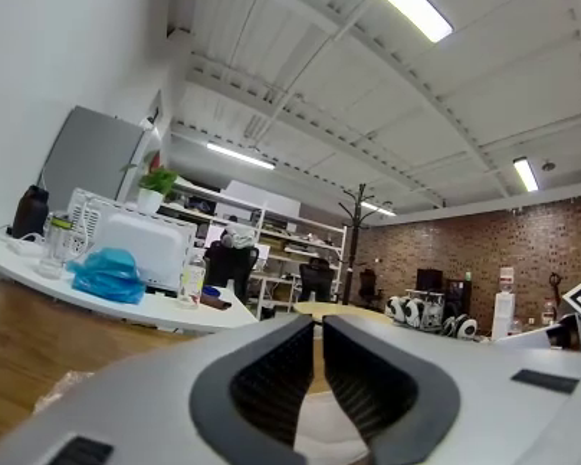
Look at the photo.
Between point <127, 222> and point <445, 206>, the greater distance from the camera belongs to point <445, 206>.
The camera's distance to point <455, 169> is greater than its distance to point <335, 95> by sixty-six centimetres.
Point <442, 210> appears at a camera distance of three hundred seventy-two centimetres.
